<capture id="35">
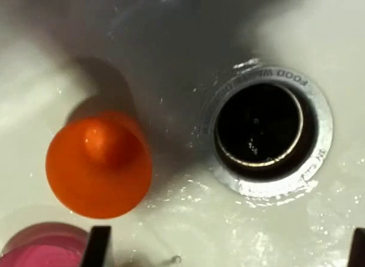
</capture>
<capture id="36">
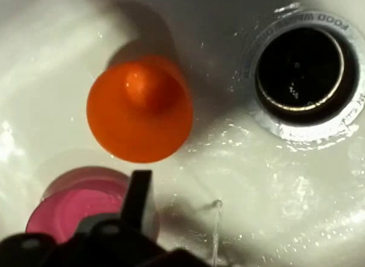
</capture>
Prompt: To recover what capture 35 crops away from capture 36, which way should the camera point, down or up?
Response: down

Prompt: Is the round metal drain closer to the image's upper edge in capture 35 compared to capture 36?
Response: no

